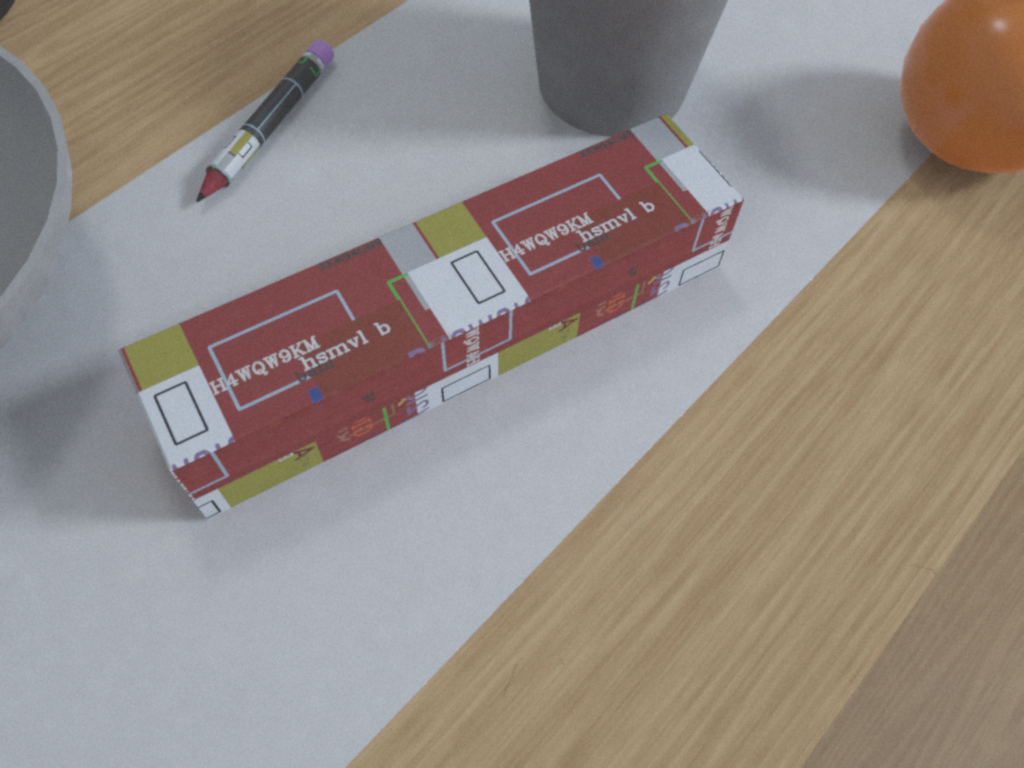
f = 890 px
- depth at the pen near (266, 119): 0.356 m
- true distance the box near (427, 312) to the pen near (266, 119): 0.136 m
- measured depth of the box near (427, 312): 0.277 m
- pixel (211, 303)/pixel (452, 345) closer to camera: pixel (452, 345)
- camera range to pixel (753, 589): 0.277 m
